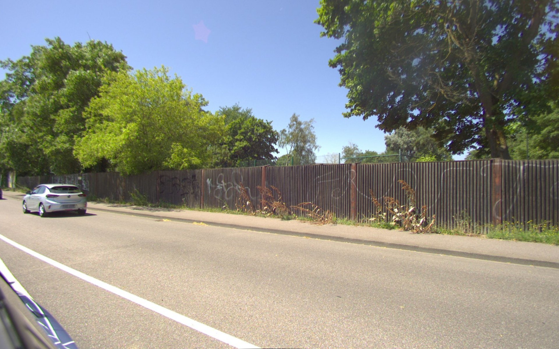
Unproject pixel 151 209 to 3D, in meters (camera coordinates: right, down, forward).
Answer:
(-6.68, 1.87, 15.68)

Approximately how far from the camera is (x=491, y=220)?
785 centimetres

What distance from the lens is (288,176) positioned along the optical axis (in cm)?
1166

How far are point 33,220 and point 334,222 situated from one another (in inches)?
468

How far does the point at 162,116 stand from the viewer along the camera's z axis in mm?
16931

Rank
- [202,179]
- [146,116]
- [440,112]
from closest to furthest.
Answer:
1. [202,179]
2. [440,112]
3. [146,116]

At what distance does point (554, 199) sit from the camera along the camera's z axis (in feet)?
23.4

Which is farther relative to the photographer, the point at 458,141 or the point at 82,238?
the point at 458,141

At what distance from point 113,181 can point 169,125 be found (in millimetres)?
6725

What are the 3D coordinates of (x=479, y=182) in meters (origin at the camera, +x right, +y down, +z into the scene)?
(5.68, 0.24, 8.05)

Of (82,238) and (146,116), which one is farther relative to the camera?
(146,116)

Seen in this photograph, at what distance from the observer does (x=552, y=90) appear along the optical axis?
12.0 m

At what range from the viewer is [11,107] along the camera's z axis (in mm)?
29308

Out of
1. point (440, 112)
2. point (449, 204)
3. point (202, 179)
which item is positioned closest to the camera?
point (449, 204)

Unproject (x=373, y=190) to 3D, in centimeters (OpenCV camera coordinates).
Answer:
(326, 56, 961)

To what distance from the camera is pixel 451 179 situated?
27.6 feet

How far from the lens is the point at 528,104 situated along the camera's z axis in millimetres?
12312

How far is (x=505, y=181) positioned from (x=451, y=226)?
5.80 ft

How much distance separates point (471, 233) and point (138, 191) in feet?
56.9

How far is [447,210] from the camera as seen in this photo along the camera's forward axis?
27.8ft

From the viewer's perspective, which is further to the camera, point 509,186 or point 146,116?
point 146,116

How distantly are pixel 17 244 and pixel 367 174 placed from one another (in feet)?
32.3

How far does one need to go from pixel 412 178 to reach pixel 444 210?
1256 mm
